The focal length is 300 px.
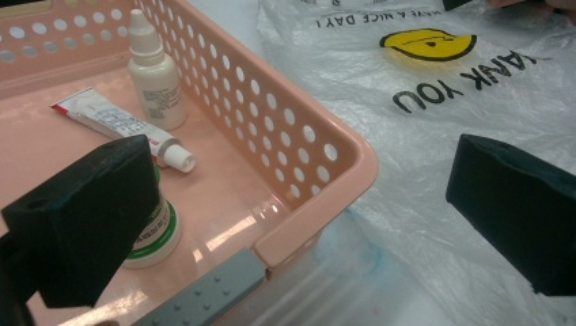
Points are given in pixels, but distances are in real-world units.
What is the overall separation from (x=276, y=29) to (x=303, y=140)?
24.7cm

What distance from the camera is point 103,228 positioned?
0.06 m

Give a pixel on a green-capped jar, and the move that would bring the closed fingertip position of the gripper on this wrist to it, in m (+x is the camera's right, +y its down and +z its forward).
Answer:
(154,235), offset (-0.073, 0.041, 0.042)

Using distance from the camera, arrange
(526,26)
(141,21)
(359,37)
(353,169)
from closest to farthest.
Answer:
(353,169)
(141,21)
(359,37)
(526,26)

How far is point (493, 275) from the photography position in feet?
0.59

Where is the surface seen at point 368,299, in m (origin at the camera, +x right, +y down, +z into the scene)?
(0.045, 0.076, 0.164)

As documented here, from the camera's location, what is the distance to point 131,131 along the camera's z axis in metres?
0.20

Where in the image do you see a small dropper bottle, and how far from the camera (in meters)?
(159, 76), 0.196 meters

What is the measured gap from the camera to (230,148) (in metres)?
0.22

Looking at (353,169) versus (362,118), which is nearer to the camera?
(353,169)

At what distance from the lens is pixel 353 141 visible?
125mm

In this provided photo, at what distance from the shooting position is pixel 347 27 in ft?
1.19

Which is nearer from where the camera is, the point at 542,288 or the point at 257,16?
the point at 542,288

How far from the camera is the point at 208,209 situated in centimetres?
18.9

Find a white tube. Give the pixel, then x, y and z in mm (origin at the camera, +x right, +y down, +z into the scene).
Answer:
(116, 125), at (-121, -27, 207)

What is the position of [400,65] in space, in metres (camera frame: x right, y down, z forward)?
(0.121, -0.106, 0.317)

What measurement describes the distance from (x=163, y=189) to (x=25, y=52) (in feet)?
0.59

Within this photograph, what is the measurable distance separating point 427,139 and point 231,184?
169mm

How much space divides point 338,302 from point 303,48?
261mm

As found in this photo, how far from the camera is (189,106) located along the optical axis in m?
0.25
